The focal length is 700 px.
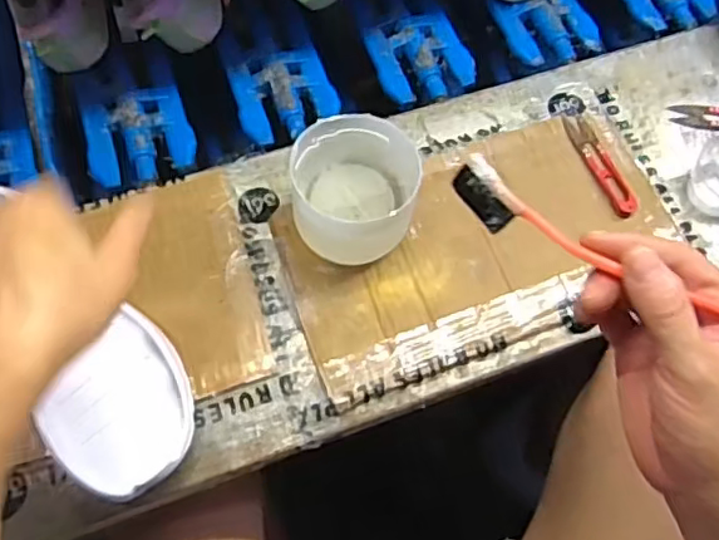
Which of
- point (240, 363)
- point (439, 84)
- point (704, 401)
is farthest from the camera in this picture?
point (439, 84)

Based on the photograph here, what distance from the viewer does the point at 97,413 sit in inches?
19.93

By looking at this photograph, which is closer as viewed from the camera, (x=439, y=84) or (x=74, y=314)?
(x=74, y=314)

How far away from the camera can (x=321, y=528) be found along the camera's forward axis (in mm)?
1188

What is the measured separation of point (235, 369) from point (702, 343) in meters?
0.323

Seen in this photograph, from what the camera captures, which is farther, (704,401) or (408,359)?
(408,359)

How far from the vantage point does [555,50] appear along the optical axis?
2.225ft

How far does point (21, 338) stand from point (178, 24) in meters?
0.401

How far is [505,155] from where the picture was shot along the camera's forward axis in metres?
0.600

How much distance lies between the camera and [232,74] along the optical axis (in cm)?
65.9

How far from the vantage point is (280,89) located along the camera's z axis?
0.643 m

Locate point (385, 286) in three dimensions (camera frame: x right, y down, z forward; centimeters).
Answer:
(2.0, 1.1, 55.5)

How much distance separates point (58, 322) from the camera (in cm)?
32.2

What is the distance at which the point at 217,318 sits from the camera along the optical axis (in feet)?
1.778

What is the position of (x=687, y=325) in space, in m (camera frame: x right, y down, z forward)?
(0.147, 0.024, 0.322)

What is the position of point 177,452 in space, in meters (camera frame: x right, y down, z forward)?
(-0.118, 0.116, 0.473)

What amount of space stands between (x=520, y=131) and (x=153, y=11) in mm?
340

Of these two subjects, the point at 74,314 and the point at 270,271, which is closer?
the point at 74,314

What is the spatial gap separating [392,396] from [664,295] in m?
0.252

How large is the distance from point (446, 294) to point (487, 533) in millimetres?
707

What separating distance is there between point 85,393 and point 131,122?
0.246m

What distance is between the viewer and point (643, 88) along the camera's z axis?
0.631 m

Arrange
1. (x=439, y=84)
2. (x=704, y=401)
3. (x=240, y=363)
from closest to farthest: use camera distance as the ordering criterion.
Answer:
(x=704, y=401) → (x=240, y=363) → (x=439, y=84)
